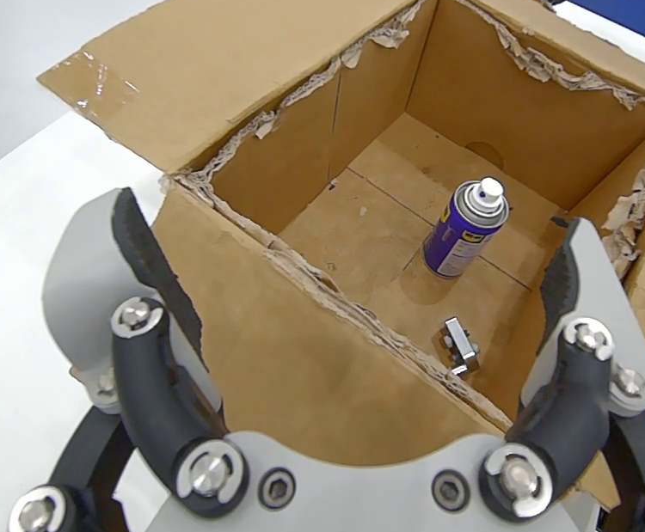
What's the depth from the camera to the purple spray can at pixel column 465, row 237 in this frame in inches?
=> Around 12.3 inches
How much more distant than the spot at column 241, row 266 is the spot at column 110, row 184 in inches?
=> Around 7.8 inches
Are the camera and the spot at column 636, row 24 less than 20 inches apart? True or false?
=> False
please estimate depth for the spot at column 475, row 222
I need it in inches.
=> Around 11.6 inches
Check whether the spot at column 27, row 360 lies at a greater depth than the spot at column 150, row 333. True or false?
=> True
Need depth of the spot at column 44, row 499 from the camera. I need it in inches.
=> Around 3.0 inches
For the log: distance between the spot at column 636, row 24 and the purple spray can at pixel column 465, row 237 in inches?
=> Around 42.2 inches
